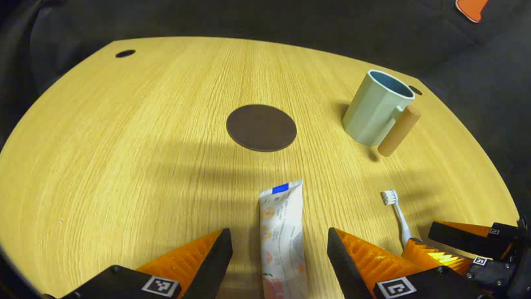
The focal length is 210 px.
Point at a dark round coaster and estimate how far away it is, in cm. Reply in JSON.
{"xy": [260, 127], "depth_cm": 27.4}
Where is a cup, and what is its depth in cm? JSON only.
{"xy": [378, 107], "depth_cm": 24.8}
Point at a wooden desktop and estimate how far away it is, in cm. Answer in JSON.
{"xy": [124, 154], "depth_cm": 19.8}
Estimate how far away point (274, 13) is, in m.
0.455
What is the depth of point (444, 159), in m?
0.331
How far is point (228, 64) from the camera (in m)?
0.388
